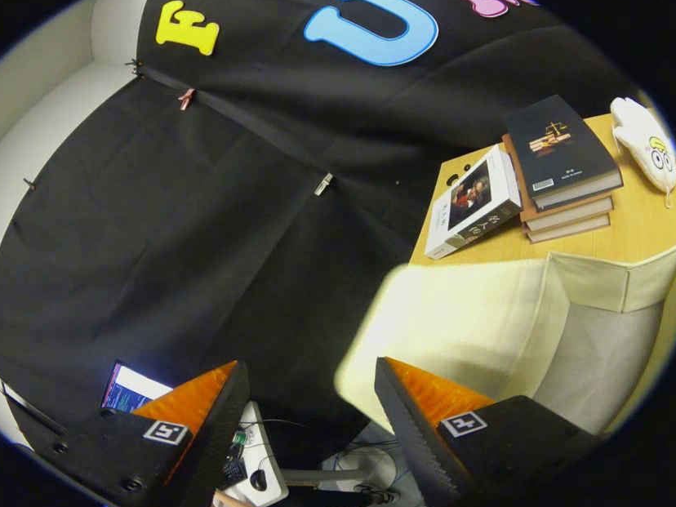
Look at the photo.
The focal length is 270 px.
1. Looking at this photo, is the spot at pixel x=123, y=359 or the white-covered book at pixel x=473, y=202 farther from where the picture was taken?
a. the spot at pixel x=123, y=359
b. the white-covered book at pixel x=473, y=202
a
2. Which one is closer up, the spot at pixel x=359, y=56 or the spot at pixel x=135, y=200?
a. the spot at pixel x=135, y=200
b. the spot at pixel x=359, y=56
b
3. Between the spot at pixel x=114, y=340 and the lit screen at pixel x=127, y=387, which is further from where the shot was taken?
a. the spot at pixel x=114, y=340
b. the lit screen at pixel x=127, y=387
a
